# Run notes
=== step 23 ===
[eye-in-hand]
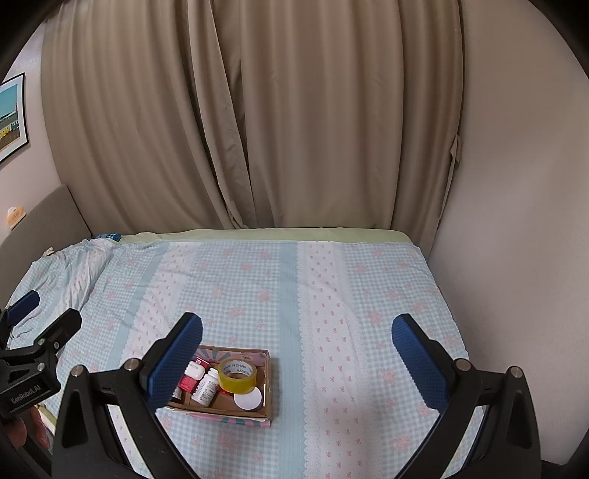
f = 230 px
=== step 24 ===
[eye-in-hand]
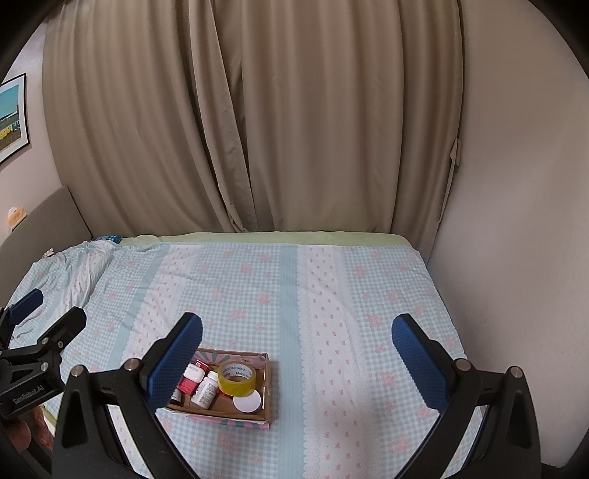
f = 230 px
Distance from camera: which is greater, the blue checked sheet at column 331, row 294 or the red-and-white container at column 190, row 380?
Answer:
the blue checked sheet
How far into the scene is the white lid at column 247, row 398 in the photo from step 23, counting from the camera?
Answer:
about 44.1 cm
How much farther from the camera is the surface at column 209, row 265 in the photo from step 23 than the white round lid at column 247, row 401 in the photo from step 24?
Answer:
40.4 cm
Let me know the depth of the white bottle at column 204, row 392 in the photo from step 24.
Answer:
about 44.7 cm
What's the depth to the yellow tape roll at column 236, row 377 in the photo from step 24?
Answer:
about 48.2 cm
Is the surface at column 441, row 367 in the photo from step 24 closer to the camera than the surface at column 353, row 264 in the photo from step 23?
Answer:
yes
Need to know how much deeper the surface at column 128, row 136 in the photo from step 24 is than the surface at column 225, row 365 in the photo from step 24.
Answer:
about 24.7 cm
